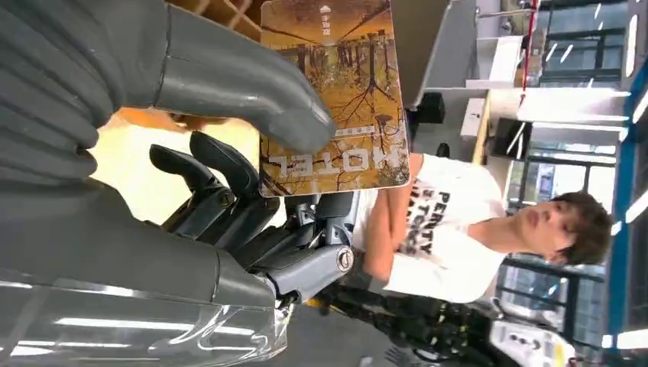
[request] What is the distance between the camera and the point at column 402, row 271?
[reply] 100.9 cm.
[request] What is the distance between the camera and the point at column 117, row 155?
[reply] 33.5 cm.
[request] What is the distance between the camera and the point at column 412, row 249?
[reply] 107.0 cm.
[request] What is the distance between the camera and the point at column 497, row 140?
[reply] 291.3 cm.
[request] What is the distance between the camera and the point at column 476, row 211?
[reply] 106.1 cm.
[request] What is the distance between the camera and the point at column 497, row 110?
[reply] 307.4 cm.
